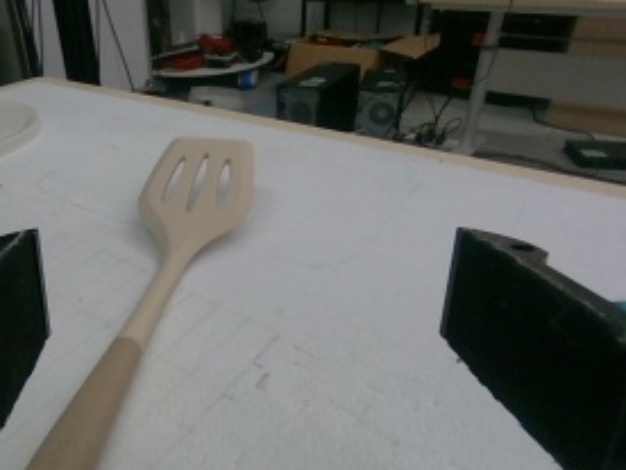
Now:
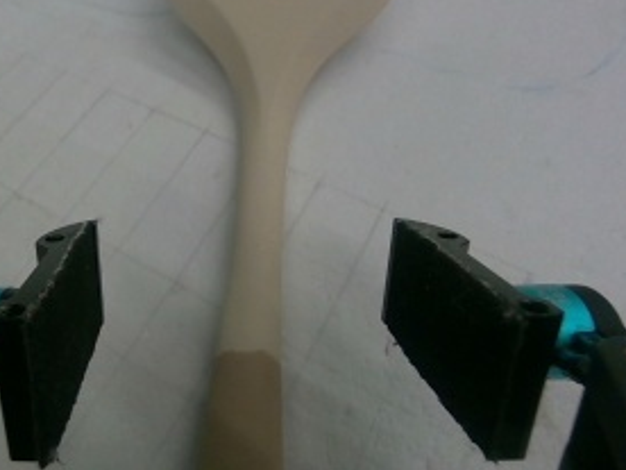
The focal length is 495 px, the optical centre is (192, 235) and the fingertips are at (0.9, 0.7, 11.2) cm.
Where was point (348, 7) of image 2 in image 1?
[221, 221]
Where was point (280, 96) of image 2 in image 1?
[180, 253]
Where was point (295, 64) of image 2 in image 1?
[191, 241]
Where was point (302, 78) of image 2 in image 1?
[194, 248]
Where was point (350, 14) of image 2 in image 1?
[222, 224]
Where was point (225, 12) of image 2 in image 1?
[162, 218]
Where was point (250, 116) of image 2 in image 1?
[164, 260]
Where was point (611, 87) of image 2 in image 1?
[350, 268]
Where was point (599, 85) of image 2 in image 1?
[345, 266]
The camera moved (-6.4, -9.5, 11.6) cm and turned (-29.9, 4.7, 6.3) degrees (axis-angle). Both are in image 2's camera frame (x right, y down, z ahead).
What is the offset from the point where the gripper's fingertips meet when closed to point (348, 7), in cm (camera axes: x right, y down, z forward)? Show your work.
Match in image 1: (221, 221)
Lens distortion: small
Without the rotation = (221, 221) rotated by (29.9, -4.7, -6.3) degrees = (163, -69)
Disparity in x = 163 - 348 = -185 px
Pixels from centre = 163 - 192 = -29 px
Depth = (focal length · move right - pixels from centre · move ahead) / disparity = (495 · (-6.4) - (-29) · 11.6) / (-185) = (-3168 - (-336.4)) / (-185) = -2831.6 / (-185) = 15.3 cm
Right of the camera = (x - centre x) · depth / focal length = (348 - 192) · 15.3 / 495 = 4.8 cm
Down from the camera = (y - centre y) · depth / focal length = (7 - 235) · 15.3 / 495 = -7.0 cm
Offset = (right, down, depth) - fingertips = (4.8, -7.0, 15.3) - (0.9, 0.7, 11.2) = (3.9, -7.7, 4.1) cm
Between the fingers? no
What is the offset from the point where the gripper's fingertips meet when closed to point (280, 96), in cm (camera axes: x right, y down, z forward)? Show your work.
Match in image 1: (180, 253)
Lens distortion: small
Without the rotation = (180, 253) rotated by (29.9, -4.7, -6.3) degrees = (121, -22)
Disparity in x = 121 - 280 = -159 px
Pixels from centre = 121 - 192 = -71 px
Depth = (focal length · move right - pixels from centre · move ahead) / disparity = (495 · (-6.4) - (-71) · 11.6) / (-159) = (-3168 - (-823.6)) / (-159) = -2344.4 / (-159) = 14.7 cm
Right of the camera = (x - centre x) · depth / focal length = (280 - 192) · 14.7 / 495 = 2.6 cm
Down from the camera = (y - centre y) · depth / focal length = (96 - 235) · 14.7 / 495 = -4.1 cm
Offset = (right, down, depth) - fingertips = (2.6, -4.1, 14.7) - (0.9, 0.7, 11.2) = (1.7, -4.8, 3.5) cm
Between the fingers? no
